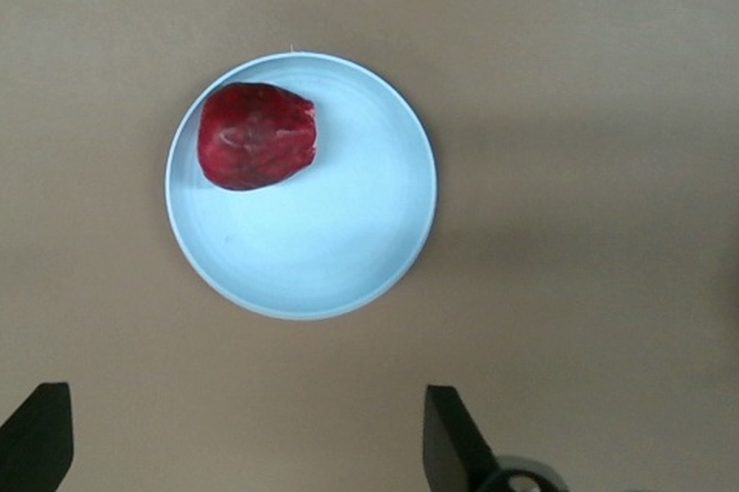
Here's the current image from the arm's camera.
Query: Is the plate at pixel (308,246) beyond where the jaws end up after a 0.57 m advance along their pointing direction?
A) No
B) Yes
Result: A)
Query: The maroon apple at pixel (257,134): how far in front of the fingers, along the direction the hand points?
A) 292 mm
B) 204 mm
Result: B)
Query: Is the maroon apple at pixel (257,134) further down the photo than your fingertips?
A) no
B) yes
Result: A)
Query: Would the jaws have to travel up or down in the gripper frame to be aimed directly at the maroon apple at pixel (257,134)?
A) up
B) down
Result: A)
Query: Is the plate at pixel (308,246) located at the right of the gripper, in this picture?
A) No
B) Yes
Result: B)
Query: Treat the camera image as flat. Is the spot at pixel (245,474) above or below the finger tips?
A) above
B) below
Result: B)
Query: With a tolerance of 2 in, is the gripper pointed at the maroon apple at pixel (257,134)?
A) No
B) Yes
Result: A)
